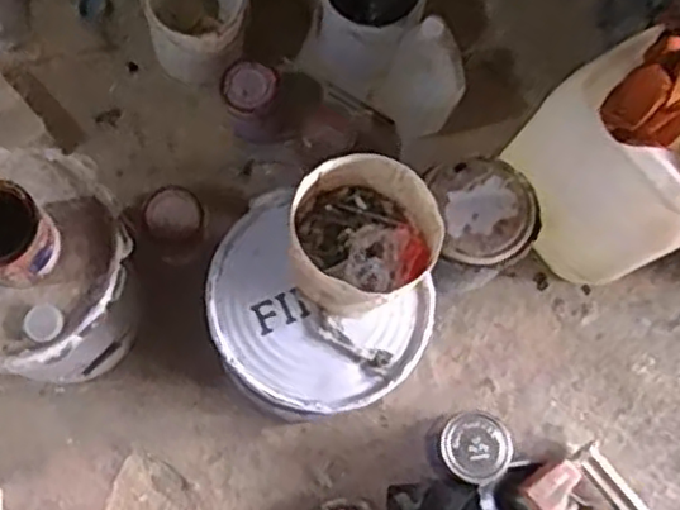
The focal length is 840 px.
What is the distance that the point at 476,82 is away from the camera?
5.684 feet

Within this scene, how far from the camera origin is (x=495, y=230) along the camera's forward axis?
137.1cm

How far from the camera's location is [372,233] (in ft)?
3.63

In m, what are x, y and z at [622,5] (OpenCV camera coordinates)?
(0.547, -0.490, 1.724)

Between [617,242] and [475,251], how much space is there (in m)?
0.20

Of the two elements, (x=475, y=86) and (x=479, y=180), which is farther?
(x=475, y=86)

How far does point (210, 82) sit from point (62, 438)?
2.238 feet

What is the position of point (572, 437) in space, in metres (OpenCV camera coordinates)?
(0.397, 0.315, 1.513)

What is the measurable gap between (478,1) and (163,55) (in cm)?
60.4

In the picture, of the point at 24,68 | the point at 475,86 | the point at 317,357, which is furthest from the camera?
the point at 475,86

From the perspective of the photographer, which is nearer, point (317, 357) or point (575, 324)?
point (317, 357)

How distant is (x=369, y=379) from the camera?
1.10m

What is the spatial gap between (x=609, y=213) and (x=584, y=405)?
0.42 meters

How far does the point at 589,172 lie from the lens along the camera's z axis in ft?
4.14

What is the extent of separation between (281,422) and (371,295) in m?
0.51

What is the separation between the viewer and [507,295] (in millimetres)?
1557

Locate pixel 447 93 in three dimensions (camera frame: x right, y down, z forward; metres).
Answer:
(0.173, -0.267, 1.412)

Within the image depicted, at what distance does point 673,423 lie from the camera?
154.7cm

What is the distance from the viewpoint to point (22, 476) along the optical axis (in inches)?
54.40

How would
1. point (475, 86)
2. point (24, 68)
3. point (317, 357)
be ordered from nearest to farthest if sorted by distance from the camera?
1. point (317, 357)
2. point (24, 68)
3. point (475, 86)

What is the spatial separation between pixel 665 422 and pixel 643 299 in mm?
217

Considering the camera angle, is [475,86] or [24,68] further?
[475,86]

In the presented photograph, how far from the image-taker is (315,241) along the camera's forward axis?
3.629 ft
